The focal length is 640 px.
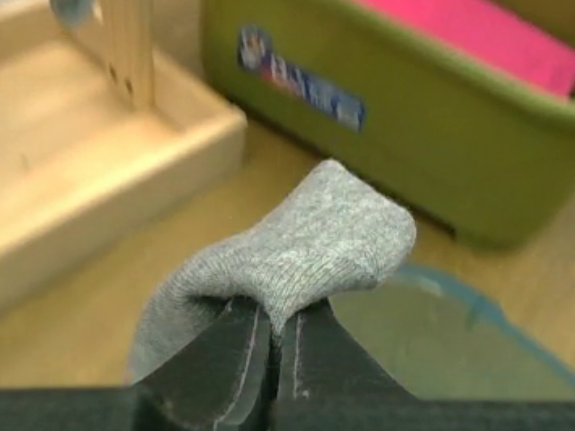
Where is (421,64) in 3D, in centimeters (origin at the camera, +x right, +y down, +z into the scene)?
(8.7, -9.8, 40.6)

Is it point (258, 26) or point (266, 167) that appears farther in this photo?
point (266, 167)

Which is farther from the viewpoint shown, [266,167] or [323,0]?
[266,167]

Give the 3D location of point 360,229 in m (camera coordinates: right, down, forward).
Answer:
(0.015, 0.003, 0.126)

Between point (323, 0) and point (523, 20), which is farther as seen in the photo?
point (523, 20)

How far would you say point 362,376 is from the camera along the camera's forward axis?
0.082 meters

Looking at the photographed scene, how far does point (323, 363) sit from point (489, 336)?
0.308 metres

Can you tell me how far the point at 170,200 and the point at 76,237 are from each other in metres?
0.080

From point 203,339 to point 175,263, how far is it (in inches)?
14.48

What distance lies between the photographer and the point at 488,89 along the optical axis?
387 millimetres

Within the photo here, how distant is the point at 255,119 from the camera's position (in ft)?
1.879

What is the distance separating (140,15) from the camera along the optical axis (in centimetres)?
48.0

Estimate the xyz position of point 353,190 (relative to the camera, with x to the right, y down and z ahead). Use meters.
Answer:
(0.014, -0.005, 0.135)

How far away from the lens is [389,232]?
0.423ft

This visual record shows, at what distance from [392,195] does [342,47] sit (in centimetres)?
13.5

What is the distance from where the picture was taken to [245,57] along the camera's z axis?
510mm

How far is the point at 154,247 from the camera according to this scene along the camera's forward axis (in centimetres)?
46.7

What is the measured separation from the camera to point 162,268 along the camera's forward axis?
457 mm

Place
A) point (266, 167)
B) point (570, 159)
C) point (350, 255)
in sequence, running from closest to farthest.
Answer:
point (350, 255)
point (570, 159)
point (266, 167)

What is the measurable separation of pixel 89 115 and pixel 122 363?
0.754 ft

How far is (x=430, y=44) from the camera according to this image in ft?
1.288

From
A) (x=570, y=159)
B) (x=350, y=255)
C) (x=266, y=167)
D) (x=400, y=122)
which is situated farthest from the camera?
(x=266, y=167)
